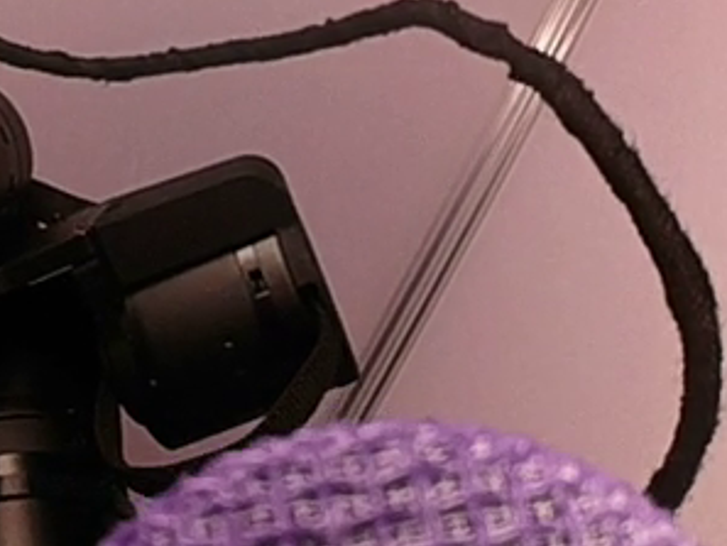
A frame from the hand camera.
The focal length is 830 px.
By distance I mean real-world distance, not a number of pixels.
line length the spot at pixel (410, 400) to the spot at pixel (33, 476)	0.692 meters
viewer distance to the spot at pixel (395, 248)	0.837 meters
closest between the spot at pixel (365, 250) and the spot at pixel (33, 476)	the spot at pixel (33, 476)
